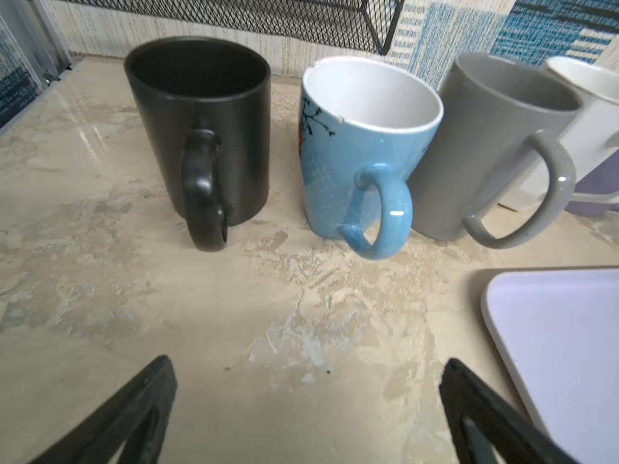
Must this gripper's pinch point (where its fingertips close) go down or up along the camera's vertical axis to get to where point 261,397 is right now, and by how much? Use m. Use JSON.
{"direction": "down", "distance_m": 0.035}

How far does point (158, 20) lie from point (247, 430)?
0.430 metres

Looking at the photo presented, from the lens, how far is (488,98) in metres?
0.142

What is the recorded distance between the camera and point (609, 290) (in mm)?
213

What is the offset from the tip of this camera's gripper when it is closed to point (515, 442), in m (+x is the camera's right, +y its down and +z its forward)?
(0.047, -0.002, -0.034)

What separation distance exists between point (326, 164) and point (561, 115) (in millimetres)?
131

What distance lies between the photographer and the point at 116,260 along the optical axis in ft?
0.582

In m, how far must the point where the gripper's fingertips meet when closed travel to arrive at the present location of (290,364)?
0.064

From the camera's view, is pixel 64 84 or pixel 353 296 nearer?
pixel 353 296

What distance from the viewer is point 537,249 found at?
23.5 cm

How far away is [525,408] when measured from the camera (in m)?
0.153

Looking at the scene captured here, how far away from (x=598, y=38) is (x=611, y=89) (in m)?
0.352

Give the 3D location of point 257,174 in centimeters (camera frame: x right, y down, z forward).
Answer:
(-3.7, -3.9, 18.6)

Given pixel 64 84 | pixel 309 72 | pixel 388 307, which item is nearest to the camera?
pixel 309 72

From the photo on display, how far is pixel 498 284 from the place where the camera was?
194mm

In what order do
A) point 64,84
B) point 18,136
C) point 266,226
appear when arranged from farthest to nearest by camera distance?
1. point 64,84
2. point 18,136
3. point 266,226

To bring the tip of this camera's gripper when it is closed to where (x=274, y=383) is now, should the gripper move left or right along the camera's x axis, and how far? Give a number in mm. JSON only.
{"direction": "left", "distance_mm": 21}

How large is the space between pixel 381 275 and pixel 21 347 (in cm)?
21.5

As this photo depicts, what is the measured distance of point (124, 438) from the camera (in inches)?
2.86

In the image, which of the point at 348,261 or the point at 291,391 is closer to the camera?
the point at 291,391

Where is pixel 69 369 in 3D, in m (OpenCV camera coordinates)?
(-0.124, 0.066, 0.139)

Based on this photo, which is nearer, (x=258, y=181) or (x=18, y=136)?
(x=258, y=181)

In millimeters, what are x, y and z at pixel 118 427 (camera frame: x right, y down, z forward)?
(-50, 48, 71)

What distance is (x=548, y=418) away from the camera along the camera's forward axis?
0.493 feet

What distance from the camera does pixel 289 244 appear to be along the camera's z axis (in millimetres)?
202

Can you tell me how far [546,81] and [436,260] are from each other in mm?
140

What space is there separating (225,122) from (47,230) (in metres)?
0.153
